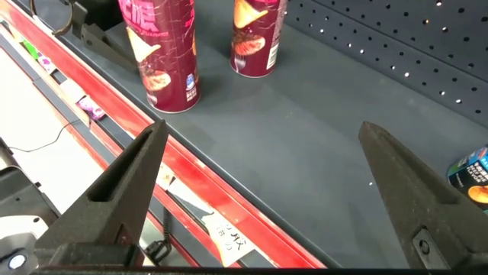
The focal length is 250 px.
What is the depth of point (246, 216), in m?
0.237
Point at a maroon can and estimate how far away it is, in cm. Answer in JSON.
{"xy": [160, 19], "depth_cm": 20.2}
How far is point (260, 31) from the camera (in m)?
0.279
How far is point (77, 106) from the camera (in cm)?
81.6
